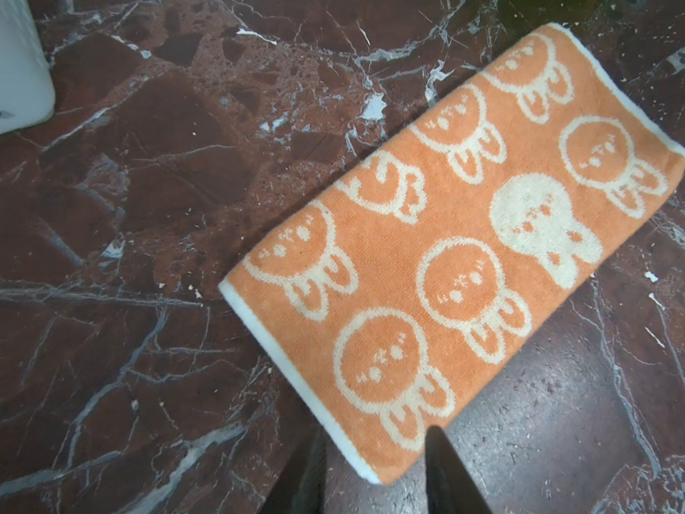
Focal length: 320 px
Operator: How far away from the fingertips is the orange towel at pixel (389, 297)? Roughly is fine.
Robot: approximately 3 inches
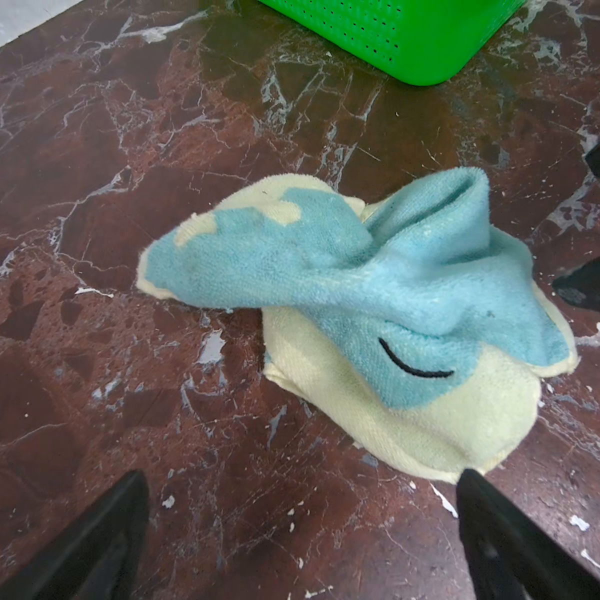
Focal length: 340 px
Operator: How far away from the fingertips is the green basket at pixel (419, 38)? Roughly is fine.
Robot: approximately 10 inches
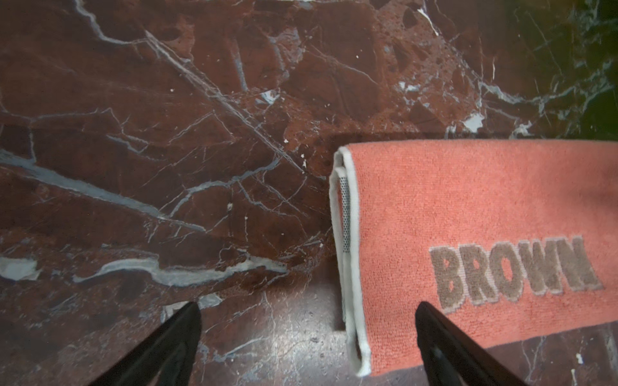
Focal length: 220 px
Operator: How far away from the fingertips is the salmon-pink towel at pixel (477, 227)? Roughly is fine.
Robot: approximately 6 inches
